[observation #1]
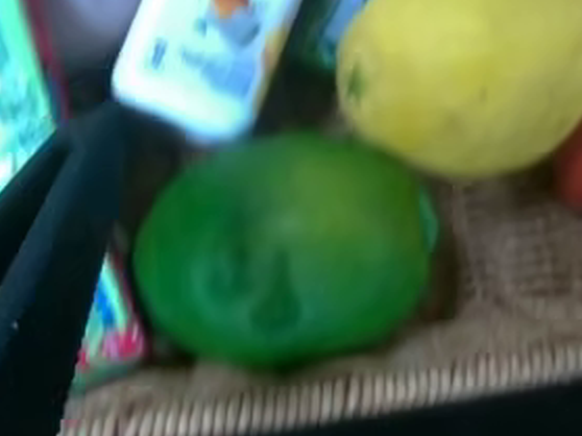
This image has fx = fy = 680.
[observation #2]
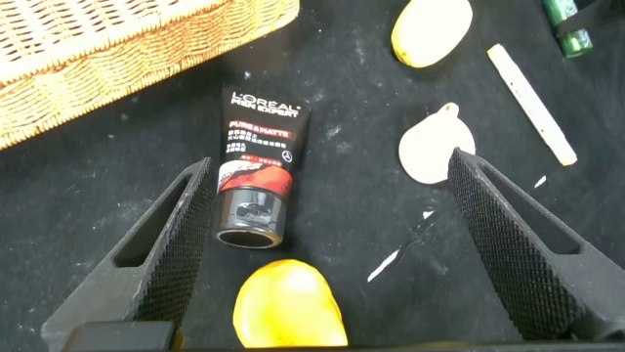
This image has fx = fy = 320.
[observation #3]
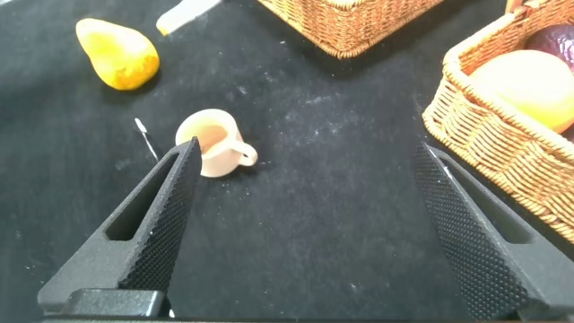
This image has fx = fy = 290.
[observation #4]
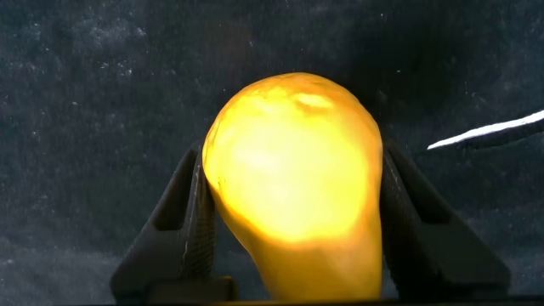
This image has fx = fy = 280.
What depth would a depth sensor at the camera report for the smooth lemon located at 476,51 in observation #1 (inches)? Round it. 6 in
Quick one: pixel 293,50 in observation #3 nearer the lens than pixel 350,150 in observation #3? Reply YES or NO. NO
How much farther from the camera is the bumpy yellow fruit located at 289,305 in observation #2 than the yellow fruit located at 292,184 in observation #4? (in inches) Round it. 4 in
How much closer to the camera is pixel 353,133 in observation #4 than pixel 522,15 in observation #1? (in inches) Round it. 3 in
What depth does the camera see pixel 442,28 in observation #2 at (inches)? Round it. 11 in
